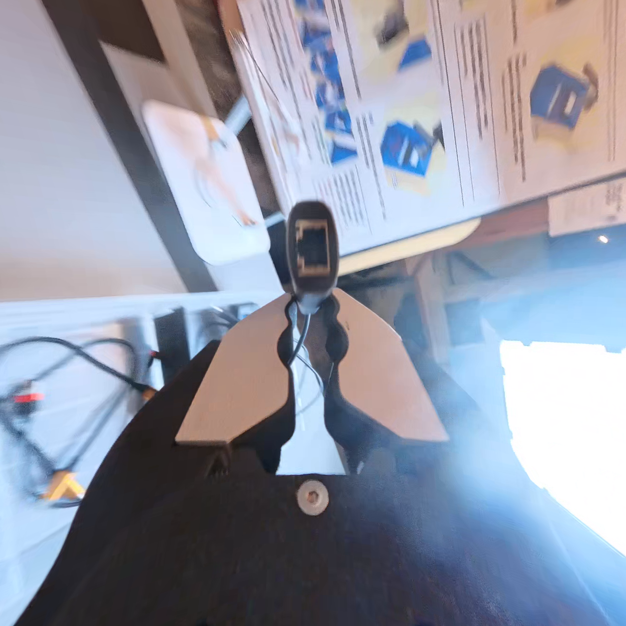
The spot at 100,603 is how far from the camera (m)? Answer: ~0.038 m
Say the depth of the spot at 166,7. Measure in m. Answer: ~0.390 m
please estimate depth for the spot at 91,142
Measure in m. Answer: ~0.295 m
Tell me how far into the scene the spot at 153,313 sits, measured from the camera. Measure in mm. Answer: ~306 mm
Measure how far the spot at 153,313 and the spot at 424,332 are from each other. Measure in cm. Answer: ~151.8 cm
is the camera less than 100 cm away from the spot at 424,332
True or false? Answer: false
